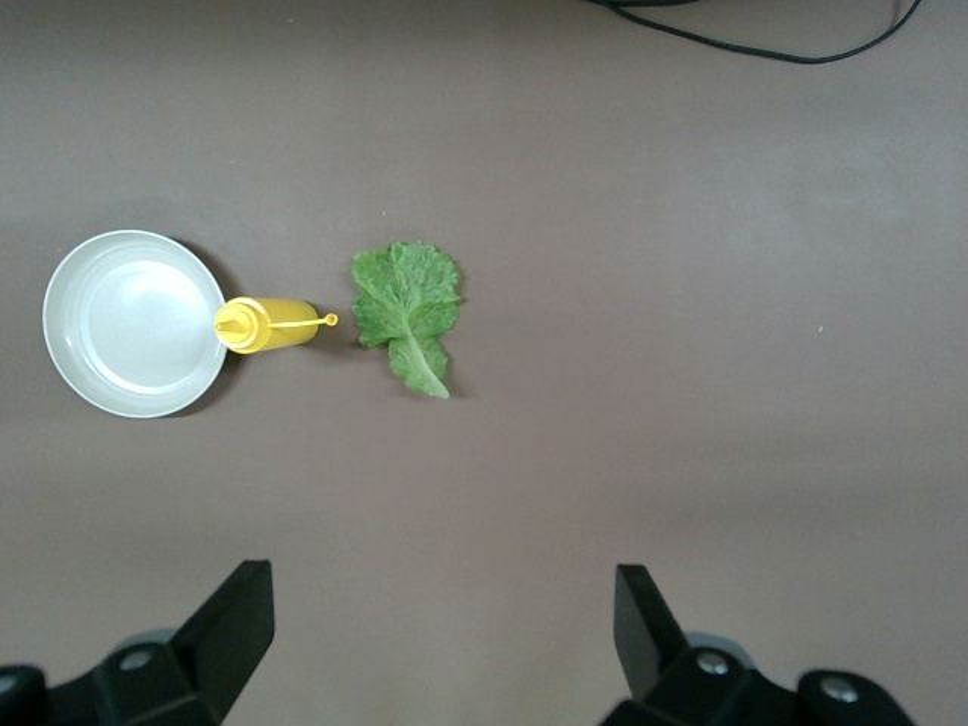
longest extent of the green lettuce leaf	5.9 inches.
